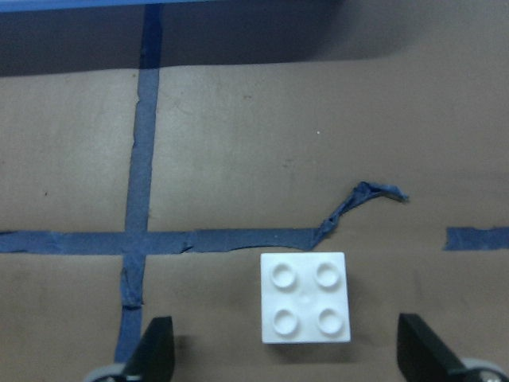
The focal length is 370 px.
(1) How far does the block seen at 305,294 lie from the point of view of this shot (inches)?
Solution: Approximately 5.3 inches.
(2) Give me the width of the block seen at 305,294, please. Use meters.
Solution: Approximately 0.031 meters.
